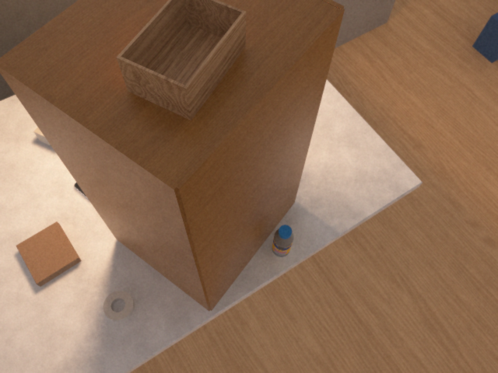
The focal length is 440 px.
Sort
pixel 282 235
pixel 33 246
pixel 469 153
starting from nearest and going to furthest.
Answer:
pixel 282 235
pixel 33 246
pixel 469 153

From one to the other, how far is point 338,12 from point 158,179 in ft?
1.119

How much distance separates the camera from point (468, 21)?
2433 mm

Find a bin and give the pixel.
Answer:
(183, 53)

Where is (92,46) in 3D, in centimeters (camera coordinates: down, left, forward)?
(-18.0, 20.0, 56.5)

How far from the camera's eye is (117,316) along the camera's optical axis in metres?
0.994

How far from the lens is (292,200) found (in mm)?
1118

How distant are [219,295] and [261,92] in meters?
0.597

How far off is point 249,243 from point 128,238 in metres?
0.264

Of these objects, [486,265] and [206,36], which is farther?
[486,265]

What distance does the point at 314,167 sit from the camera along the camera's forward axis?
1.206 meters

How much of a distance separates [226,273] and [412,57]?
72.75 inches

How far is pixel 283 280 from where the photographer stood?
5.709ft

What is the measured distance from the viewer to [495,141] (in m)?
2.068

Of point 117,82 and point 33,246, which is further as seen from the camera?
point 33,246

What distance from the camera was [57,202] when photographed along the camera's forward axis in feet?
3.749

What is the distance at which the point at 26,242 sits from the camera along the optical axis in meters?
1.065

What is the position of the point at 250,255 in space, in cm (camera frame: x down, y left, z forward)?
(16.4, -0.5, 104.8)
